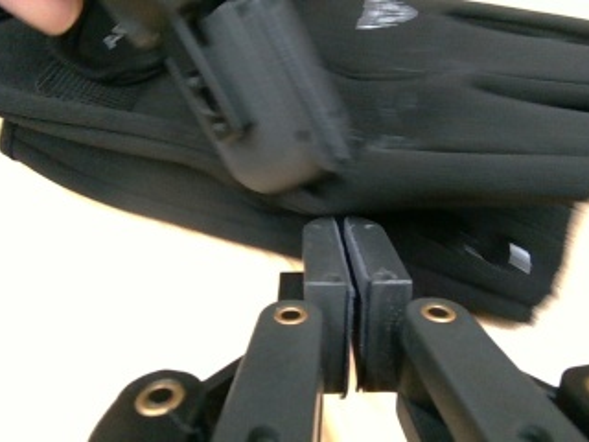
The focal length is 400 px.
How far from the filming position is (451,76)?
159 millimetres

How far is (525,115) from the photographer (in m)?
0.144

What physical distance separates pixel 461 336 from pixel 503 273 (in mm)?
61

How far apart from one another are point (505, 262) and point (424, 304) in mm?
59

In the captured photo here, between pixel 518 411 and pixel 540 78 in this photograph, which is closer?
pixel 518 411

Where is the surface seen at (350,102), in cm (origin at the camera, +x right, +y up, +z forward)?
(2.3, 4.8, 16.0)

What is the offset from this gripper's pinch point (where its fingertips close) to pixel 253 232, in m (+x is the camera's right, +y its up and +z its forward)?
(-0.026, 0.002, 0.027)

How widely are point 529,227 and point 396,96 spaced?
0.236 ft

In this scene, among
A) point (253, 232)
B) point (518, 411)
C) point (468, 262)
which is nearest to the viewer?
point (518, 411)

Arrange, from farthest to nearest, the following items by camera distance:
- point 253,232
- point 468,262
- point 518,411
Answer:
1. point 253,232
2. point 468,262
3. point 518,411

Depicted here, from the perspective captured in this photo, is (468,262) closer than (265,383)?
No

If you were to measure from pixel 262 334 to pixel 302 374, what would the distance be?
0.036ft

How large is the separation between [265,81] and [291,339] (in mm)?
55

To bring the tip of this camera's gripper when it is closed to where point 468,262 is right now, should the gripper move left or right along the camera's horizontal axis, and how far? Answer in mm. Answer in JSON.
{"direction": "right", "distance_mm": 39}

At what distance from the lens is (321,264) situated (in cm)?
8.0

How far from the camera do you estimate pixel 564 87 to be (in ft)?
0.475

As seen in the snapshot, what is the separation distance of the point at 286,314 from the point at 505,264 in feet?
0.252

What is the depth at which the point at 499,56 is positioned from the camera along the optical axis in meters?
0.159

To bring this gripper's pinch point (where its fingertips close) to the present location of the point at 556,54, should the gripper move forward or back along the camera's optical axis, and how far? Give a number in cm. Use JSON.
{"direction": "forward", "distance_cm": 4.2}

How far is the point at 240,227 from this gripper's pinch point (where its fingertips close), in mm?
41

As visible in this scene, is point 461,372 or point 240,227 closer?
point 461,372

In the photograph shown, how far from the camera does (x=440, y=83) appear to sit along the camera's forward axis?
0.159 meters

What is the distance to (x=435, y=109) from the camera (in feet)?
0.502

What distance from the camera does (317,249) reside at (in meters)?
0.087

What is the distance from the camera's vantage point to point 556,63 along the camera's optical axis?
0.494ft

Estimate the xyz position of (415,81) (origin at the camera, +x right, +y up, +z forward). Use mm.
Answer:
(49, 57, 162)

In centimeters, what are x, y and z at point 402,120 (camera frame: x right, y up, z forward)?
(4.1, 3.8, 15.2)
